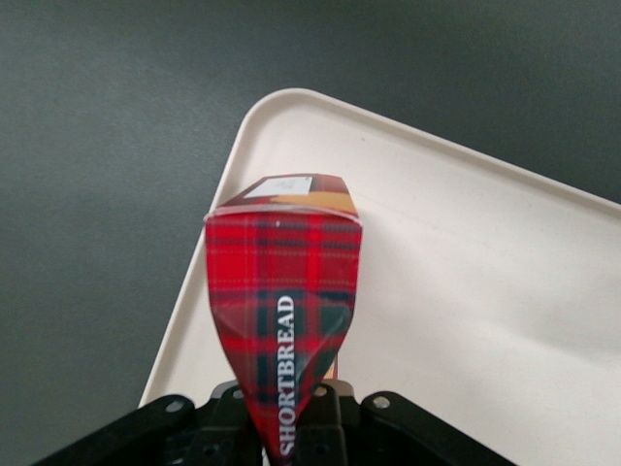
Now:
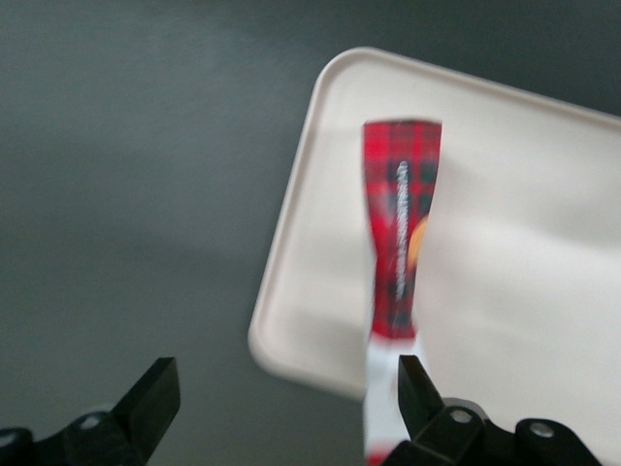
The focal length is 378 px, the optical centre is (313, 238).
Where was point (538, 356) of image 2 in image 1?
out of view
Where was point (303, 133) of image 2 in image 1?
[220, 185]
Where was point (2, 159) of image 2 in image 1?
out of view
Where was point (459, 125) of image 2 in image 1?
[416, 191]
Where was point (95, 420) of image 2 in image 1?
on the gripper
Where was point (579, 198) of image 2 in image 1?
[564, 291]
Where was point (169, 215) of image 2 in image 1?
[37, 278]
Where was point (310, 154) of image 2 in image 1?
hidden
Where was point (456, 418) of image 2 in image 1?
on the gripper
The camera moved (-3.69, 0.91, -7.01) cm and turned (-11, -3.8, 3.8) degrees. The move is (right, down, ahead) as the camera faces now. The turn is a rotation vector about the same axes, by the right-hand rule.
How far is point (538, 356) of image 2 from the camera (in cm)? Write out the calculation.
Same point in image 1: out of view, so can't triangulate
Depth by eye ≈ 31.7 cm
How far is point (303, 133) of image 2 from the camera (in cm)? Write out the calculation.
Same point in image 1: (220, 185)
Lens distortion: small
Without the rotation = (220, 185) rotated by (11, 3.8, -3.8) degrees = (237, 115)
Shift in x = 237 - 303 = -66 px
Pixels from centre = 237 - 313 = -76 px
Depth = (focal length · move right - pixels from centre · move ahead) / shift = (378 · (-3.69) - (-76) · (-7.01)) / (-66) = (-1394.82 - 532.76) / (-66) = -1927.58 / (-66) = 29.2 cm
